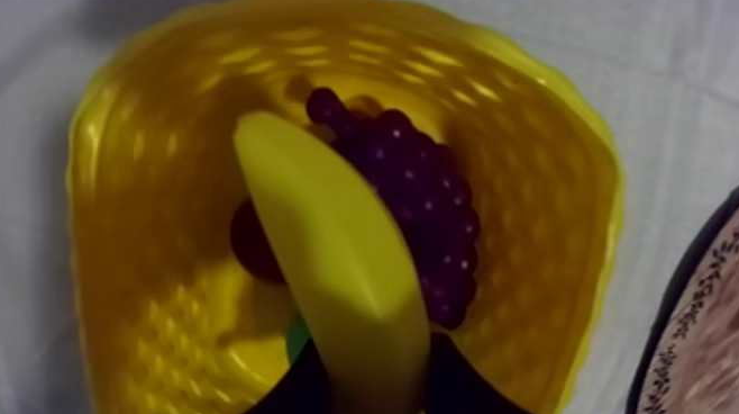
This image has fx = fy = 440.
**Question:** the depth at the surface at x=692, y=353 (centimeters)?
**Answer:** 26.9 cm

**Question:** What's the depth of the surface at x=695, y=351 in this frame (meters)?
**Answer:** 0.269 m

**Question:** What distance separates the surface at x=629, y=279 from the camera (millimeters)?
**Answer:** 261 mm

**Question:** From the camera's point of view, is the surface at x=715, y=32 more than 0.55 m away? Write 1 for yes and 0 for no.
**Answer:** 0

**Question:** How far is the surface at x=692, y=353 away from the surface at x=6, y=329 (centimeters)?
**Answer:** 58.0 cm

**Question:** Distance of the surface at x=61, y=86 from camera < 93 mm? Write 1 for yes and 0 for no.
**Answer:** 0

